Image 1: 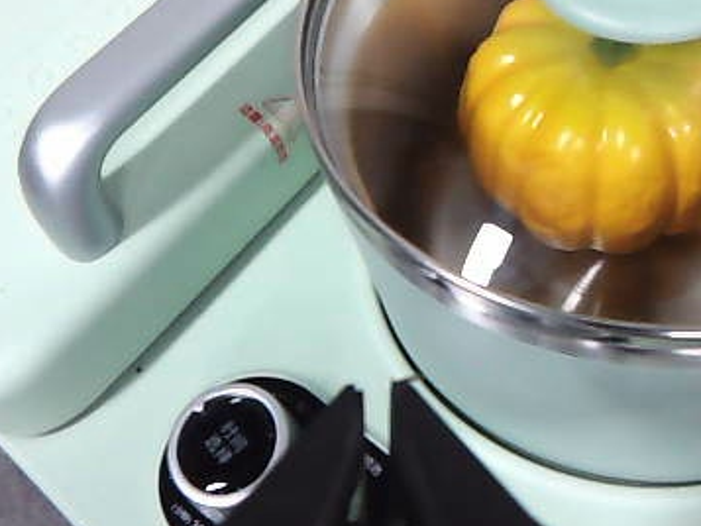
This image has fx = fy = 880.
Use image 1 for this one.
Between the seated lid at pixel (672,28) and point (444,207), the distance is 10.1cm.
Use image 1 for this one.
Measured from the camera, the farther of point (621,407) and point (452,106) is point (452,106).
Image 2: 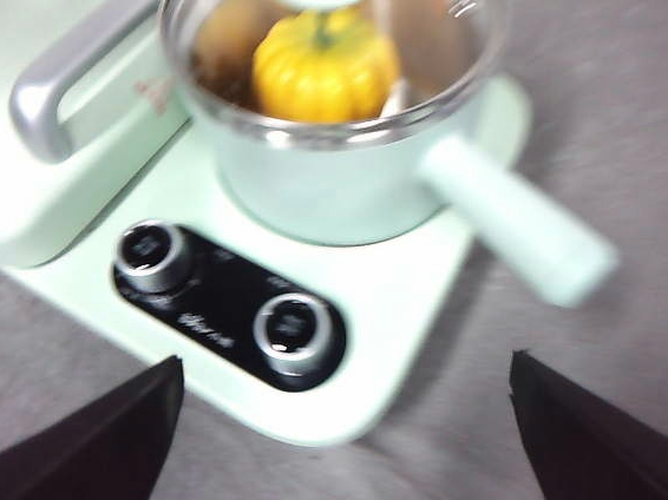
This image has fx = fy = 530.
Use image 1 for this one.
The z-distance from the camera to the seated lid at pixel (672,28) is 16.2cm.
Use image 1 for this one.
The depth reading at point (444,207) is 25.3cm.
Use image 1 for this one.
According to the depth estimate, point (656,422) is 18.5cm from the camera.
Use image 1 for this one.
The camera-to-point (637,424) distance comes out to 18.8cm.
